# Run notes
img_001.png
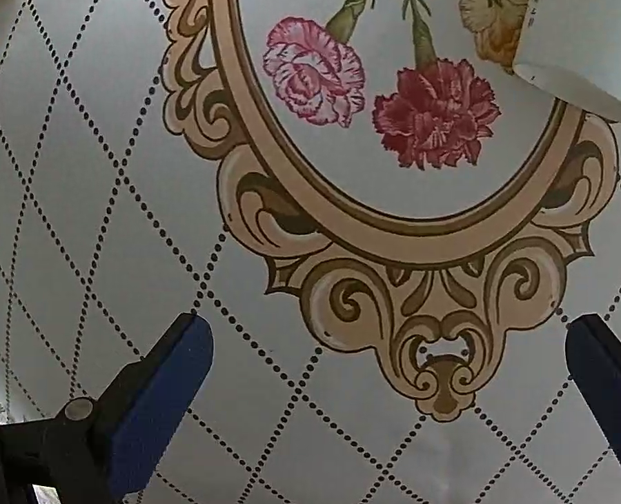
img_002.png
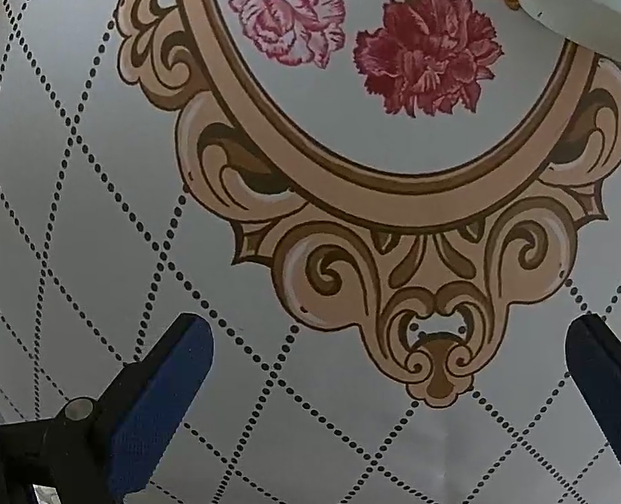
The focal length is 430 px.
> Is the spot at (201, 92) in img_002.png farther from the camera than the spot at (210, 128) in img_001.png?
no
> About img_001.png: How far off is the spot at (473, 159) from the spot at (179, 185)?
approximately 14.1 centimetres
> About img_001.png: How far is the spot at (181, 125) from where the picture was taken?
approximately 19.5 centimetres
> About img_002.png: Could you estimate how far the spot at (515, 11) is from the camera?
approximately 13.2 centimetres
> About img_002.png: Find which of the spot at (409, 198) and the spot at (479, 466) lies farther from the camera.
the spot at (479, 466)
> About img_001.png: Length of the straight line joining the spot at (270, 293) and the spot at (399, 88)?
approximately 11.4 centimetres
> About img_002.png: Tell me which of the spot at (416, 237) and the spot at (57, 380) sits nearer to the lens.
the spot at (416, 237)
